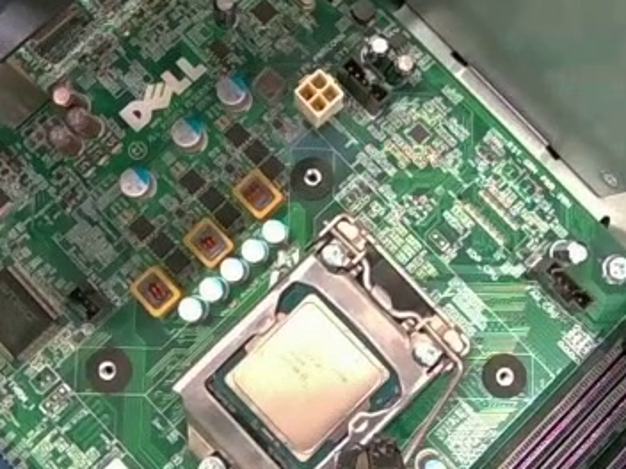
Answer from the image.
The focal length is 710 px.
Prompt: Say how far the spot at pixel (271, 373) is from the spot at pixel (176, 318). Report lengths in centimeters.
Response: about 3.0 centimeters

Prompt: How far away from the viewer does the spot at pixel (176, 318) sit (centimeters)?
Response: about 19.3 centimeters

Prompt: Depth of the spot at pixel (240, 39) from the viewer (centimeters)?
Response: about 20.1 centimeters

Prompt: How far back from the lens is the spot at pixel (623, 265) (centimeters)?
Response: about 19.6 centimeters

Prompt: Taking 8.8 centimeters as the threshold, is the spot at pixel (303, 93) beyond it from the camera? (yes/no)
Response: yes

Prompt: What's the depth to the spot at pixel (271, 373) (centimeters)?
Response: about 18.7 centimeters

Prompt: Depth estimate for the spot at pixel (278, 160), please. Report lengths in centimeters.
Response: about 19.9 centimeters

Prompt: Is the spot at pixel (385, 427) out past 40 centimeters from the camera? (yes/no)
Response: no

